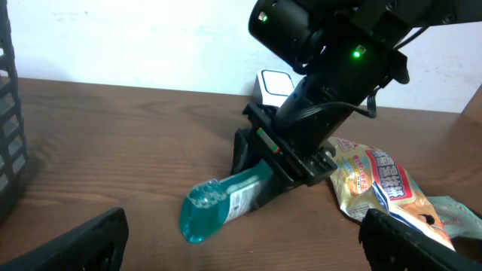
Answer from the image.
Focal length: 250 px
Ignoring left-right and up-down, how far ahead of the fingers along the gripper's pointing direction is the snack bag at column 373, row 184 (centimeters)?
20.6 centimetres
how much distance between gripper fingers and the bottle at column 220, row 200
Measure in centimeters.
14.5 centimetres
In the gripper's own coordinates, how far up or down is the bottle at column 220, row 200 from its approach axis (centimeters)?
8.7 centimetres down
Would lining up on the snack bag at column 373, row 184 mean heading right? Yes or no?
yes
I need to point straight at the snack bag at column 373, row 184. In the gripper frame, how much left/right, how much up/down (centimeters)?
18.4 centimetres to the right / 13.8 centimetres down
